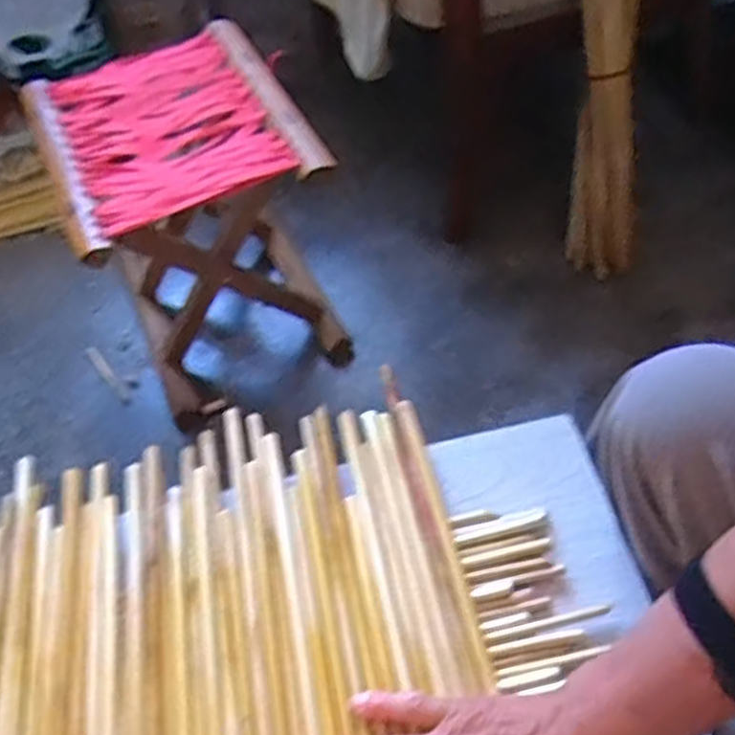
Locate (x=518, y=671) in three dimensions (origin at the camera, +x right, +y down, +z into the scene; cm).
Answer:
(9.1, 18.3, 45.0)

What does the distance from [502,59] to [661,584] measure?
0.657 metres

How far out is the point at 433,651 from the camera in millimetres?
453

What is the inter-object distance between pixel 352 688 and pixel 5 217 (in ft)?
3.230

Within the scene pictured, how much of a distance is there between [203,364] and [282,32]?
2.751ft

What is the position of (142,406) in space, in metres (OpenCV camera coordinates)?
(-0.283, 0.049, 0.937)

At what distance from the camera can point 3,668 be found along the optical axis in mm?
464

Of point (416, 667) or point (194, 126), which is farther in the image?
point (194, 126)

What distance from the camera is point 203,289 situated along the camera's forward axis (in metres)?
0.895

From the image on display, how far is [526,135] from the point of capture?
0.975 m

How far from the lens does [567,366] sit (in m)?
0.952

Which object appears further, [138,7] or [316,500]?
[138,7]

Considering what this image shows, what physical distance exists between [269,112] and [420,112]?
30.3 cm

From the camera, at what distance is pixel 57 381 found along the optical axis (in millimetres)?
981

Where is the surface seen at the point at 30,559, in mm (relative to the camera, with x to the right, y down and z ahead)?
(-228, 130, 505)

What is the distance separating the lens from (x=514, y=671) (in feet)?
1.476

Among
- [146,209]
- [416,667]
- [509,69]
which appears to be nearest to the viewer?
[416,667]

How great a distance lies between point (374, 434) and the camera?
0.541 m

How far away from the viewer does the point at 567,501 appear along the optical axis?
518 mm

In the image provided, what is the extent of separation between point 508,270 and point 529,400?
0.644ft

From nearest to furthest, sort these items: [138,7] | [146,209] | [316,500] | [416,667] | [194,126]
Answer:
[416,667] → [316,500] → [146,209] → [194,126] → [138,7]

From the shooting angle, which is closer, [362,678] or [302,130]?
[362,678]

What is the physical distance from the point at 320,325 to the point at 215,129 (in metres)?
0.286
